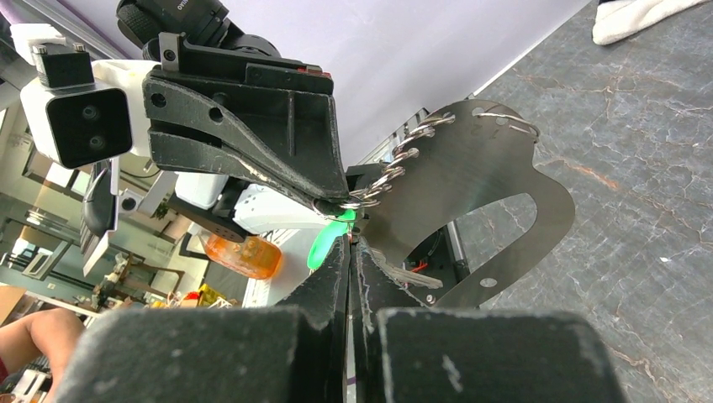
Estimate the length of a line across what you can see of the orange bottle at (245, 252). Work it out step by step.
Physical span ≈ 18.1 cm
Opposite edges: (201, 233), (279, 268)
Span in the image = √((279 − 201)² + (268 − 233)²) = 85 px
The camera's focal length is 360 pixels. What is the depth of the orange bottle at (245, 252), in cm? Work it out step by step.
Depth = focal length × physical span / span in the image = 360 × 18.1 / 85 = 76.7 cm
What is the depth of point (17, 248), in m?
4.088
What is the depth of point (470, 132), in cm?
14.2
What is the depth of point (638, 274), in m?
0.286
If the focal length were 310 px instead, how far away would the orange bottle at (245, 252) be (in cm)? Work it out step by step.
Depth = focal length × physical span / span in the image = 310 × 18.1 / 85 = 66.0 cm
